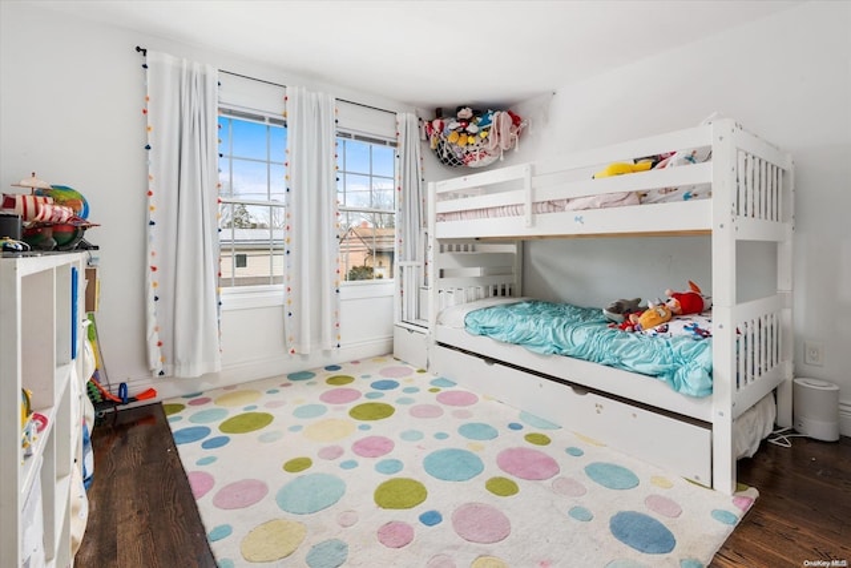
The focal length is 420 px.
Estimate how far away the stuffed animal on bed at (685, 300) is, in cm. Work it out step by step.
Endpoints: (665, 302), (711, 302)
Real size ≈ 25.8 cm
Apparent size = 711 − 665 = 46 px
Depth = focal length × real size / apparent size = 420 × 25.8 / 46 = 235.6 cm
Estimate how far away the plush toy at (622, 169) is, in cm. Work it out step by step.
Endpoints: (594, 174), (652, 165)
Real size ≈ 30.2 cm
Apparent size = √((652 − 594)² + (174 − 165)²) = 59 px
Depth = focal length × real size / apparent size = 420 × 30.2 / 59 = 215.0 cm
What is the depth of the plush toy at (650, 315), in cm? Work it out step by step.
Endpoints: (632, 326), (671, 309)
Real size ≈ 22.1 cm
Apparent size = √((671 − 632)² + (326 − 309)²) = 43 px
Depth = focal length × real size / apparent size = 420 × 22.1 / 43 = 215.9 cm
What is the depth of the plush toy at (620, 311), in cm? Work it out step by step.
Endpoints: (607, 319), (640, 297)
Real size ≈ 23.9 cm
Apparent size = √((640 − 607)² + (319 − 297)²) = 40 px
Depth = focal length × real size / apparent size = 420 × 23.9 / 40 = 250.9 cm
